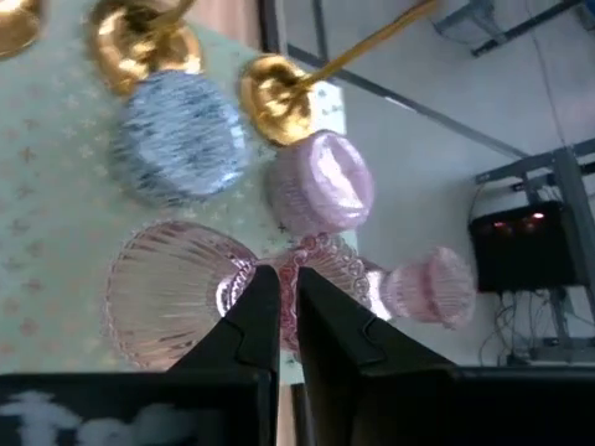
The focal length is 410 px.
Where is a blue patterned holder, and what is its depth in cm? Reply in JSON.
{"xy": [179, 154], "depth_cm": 17.8}
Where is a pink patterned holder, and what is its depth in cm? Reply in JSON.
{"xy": [320, 180], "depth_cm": 22.6}
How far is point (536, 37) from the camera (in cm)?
389.2
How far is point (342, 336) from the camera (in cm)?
6.9
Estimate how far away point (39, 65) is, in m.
0.188
